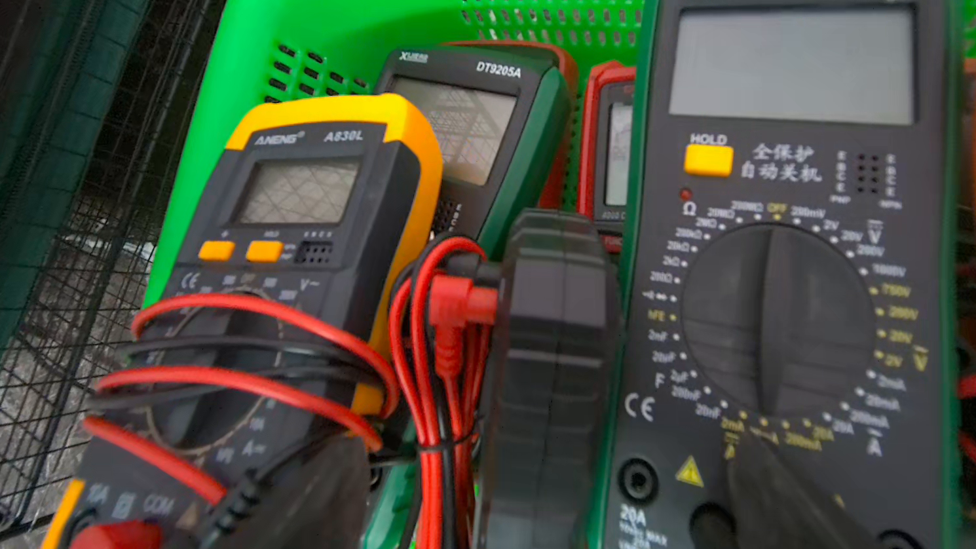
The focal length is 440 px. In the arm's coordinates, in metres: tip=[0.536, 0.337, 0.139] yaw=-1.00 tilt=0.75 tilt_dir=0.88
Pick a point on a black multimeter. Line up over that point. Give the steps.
Black multimeter: pixel (550, 350)
Where the gripper would land: (551, 461)
Error right in the picture: about 0.003 m
Error up in the picture: about 0.022 m
Picture right, in the arm's axes = (cos(yaw), sin(yaw)) = (cos(-1.00), sin(-1.00)) = (0.540, -0.841)
Picture up, in the arm's axes = (-sin(yaw), cos(yaw)) = (0.841, 0.540)
Move = error right * picture right + error up * picture up = 0.003 * (0.540, -0.841) + 0.022 * (0.841, 0.540) = (0.020, 0.009) m
Goal = tip + move = (0.536, 0.337) + (0.020, 0.009) = (0.556, 0.346) m
Distance to move = sqrt(0.020^2 + 0.009^2) = 0.022 m
Lined up to begin with (within 0.02 m)? 0.022 >= 0.02, so no
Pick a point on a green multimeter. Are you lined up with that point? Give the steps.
Green multimeter: pixel (787, 225)
Where the gripper would land: (551, 461)
Error right in the picture: about 0.058 m
Error up in the picture: about 0.051 m
Picture right, in the arm's axes = (cos(yaw), sin(yaw)) = (cos(-1.00), sin(-1.00)) = (0.540, -0.841)
Picture up, in the arm's axes = (-sin(yaw), cos(yaw)) = (0.841, 0.540)
Move = error right * picture right + error up * picture up = 0.058 * (0.540, -0.841) + 0.051 * (0.841, 0.540) = (0.074, -0.021) m
Goal = tip + move = (0.536, 0.337) + (0.074, -0.021) = (0.610, 0.316) m
Distance to move = sqrt(0.074^2 + (-0.021)^2) = 0.077 m
Lined up (within 0.02 m)? 0.077 >= 0.02, so no
